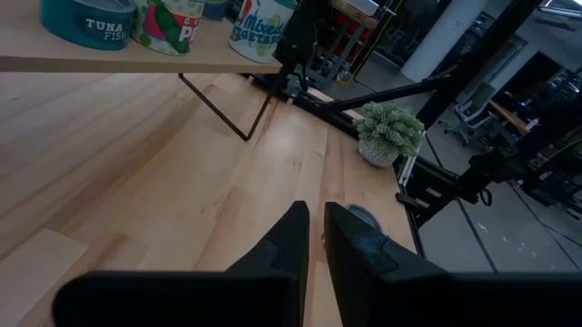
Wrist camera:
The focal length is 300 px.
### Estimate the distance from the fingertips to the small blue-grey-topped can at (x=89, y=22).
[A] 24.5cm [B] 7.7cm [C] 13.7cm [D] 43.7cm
A

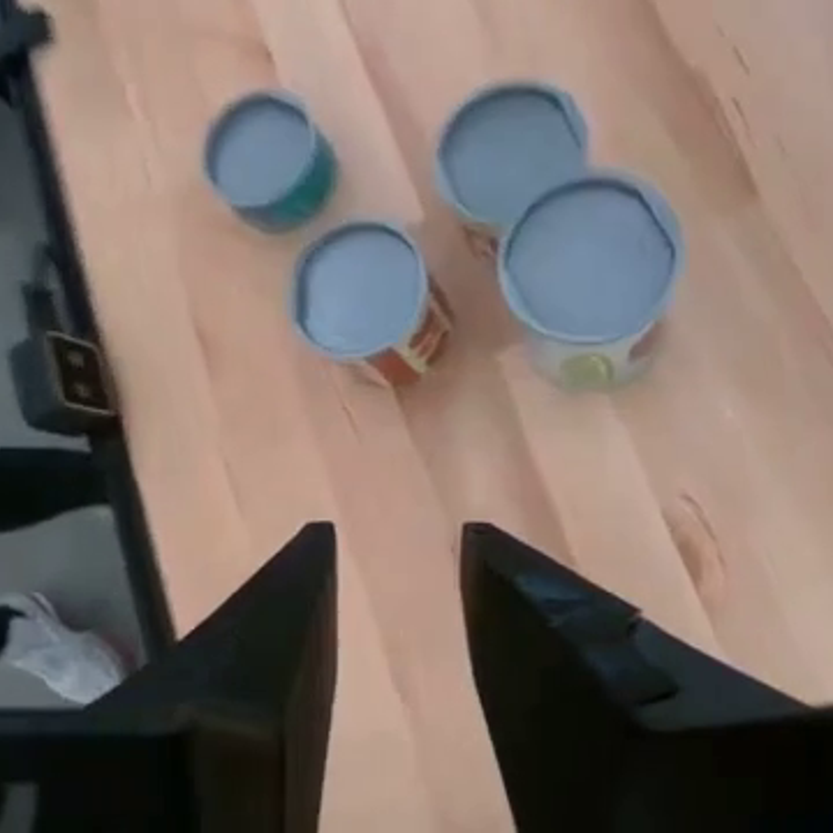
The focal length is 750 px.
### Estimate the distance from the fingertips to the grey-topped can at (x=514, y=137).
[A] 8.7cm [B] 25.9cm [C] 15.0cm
B

